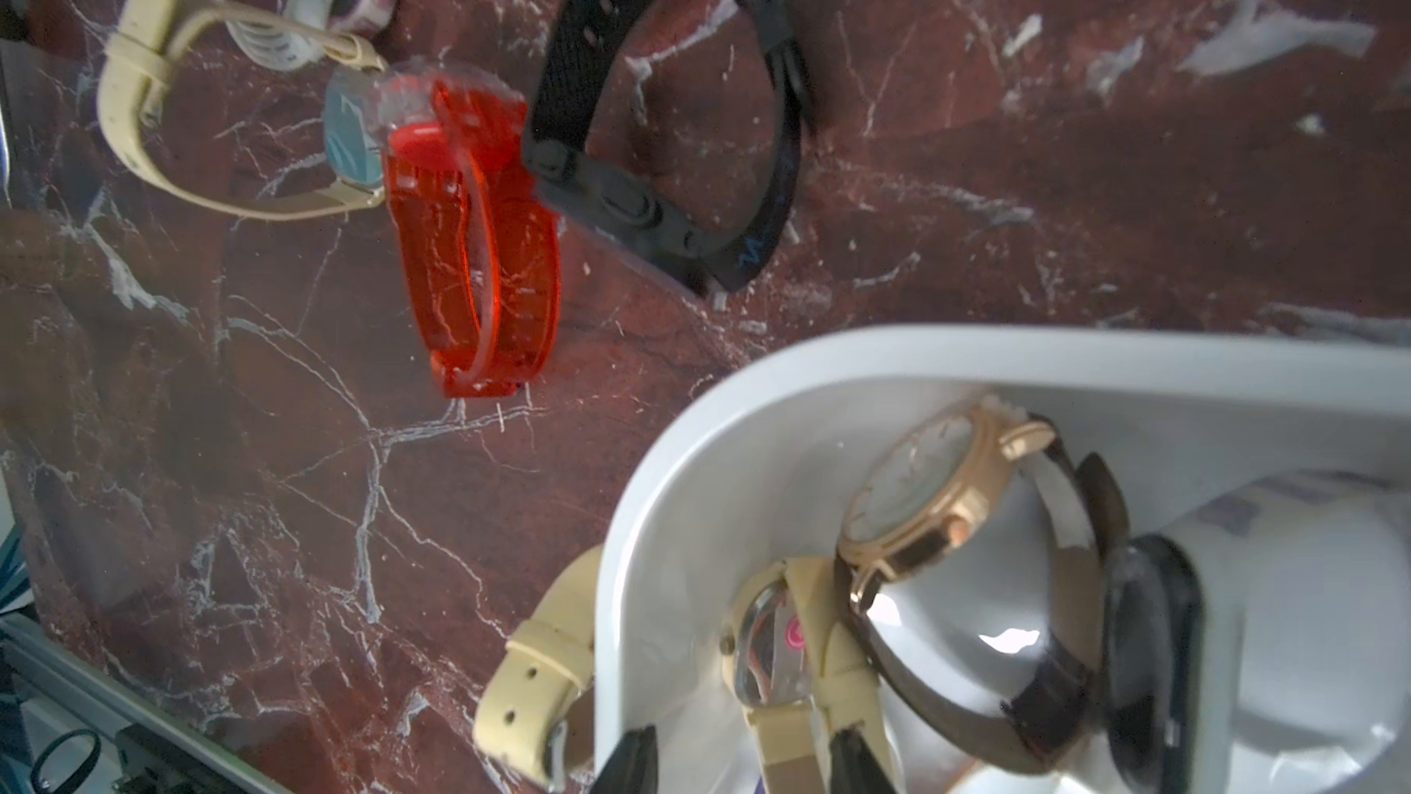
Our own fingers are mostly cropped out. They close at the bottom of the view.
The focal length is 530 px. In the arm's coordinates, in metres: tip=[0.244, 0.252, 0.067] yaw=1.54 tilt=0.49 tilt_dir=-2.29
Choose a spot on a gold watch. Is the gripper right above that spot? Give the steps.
Gold watch: pixel (934, 490)
Where the gripper would land: (799, 651)
Error right in the image ~ 0.030 m
Error up in the image ~ 0.045 m
Image right, in the arm's axes = (cos(yaw), sin(yaw)) = (cos(1.54), sin(1.54)) = (0.031, 1.000)
Image up, in the arm's axes = (-sin(yaw), cos(yaw)) = (-1.000, 0.031)
Move = error right * image right + error up * image up = 0.030 * (0.031, 1.000) + 0.045 * (-1.000, 0.031) = (-0.044, 0.031) m
Goal = tip + move = (0.244, 0.252) + (-0.044, 0.031) = (0.200, 0.283) m
Distance to move = sqrt((-0.044)**2 + 0.031**2) = 0.054 m
Lined up (within 0.02 m)? 0.054 >= 0.02, so no
